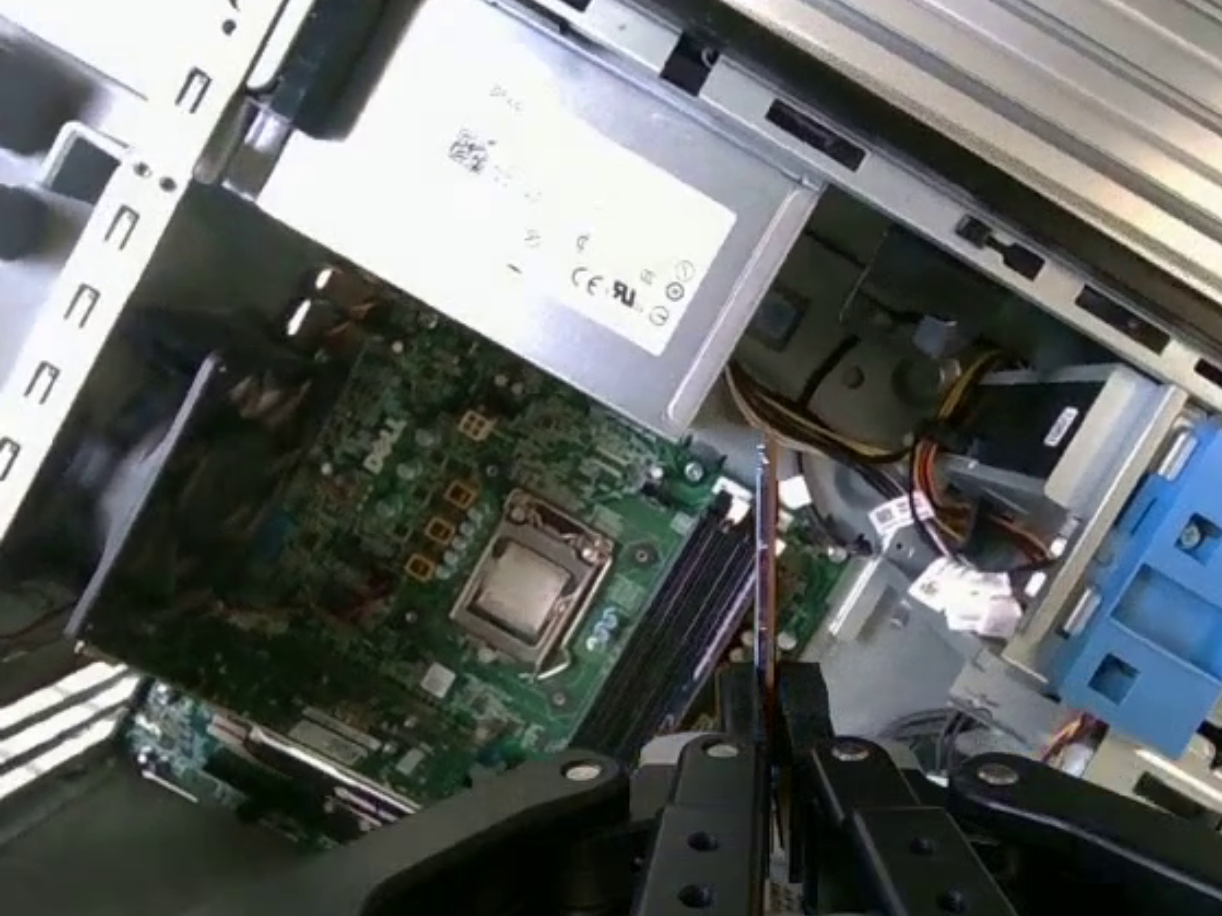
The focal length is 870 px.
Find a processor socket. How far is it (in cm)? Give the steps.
Location: (532, 584)
Edge pixels: (497, 647), (567, 516)
Apparent size = √((567 - 497)² + (647 - 516)²) = 149 px
Real size ≈ 6.6 cm
Depth = focal length · real size / apparent size = 870 · 6.6 / 149 = 38.5 cm
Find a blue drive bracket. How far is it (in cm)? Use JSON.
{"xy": [1212, 541], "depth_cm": 22.9}
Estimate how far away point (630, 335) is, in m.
0.231
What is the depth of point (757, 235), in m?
0.230
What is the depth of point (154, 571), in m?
0.264
